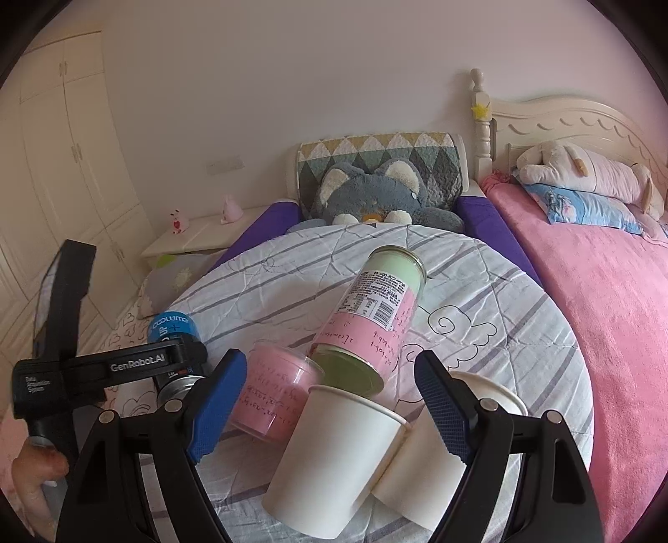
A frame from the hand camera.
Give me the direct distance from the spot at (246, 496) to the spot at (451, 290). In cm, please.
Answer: 29.3 cm
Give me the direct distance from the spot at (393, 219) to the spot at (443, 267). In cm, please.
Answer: 53.5 cm
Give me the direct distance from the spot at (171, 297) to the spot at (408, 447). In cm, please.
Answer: 119.6 cm
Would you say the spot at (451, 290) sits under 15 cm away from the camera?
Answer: Nope
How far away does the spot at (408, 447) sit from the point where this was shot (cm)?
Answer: 12.2 cm
